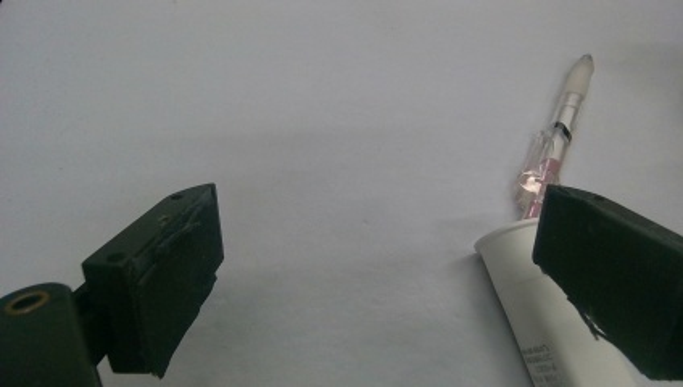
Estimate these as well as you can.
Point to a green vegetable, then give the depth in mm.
Green vegetable not visible
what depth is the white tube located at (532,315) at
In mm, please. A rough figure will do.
105
